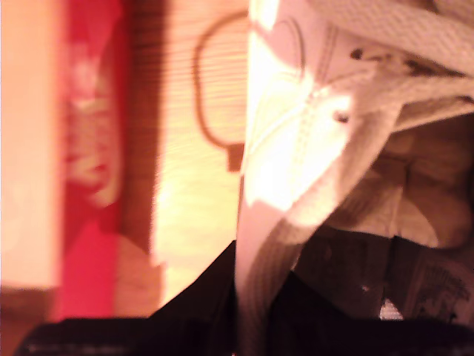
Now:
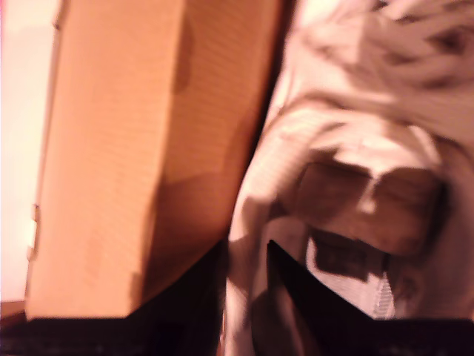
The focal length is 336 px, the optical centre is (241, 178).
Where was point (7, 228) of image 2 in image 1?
out of view
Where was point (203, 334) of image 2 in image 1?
on the gripper
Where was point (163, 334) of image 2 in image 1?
on the gripper
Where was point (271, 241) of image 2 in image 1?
on the gripper
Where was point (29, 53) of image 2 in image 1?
out of view
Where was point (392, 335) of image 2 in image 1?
on the gripper
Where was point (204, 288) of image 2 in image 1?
on the gripper
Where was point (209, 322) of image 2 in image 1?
on the gripper
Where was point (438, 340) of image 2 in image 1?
on the gripper
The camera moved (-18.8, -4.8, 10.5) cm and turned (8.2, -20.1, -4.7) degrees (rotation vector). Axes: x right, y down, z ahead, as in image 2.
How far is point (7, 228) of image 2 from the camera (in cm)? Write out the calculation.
Same point in image 1: out of view, so can't triangulate
Estimated depth ≈ 26.7 cm
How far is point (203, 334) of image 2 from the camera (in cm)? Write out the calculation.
Same point in image 1: it moves with the camera, so can't triangulate
Estimated depth ≈ 9.0 cm
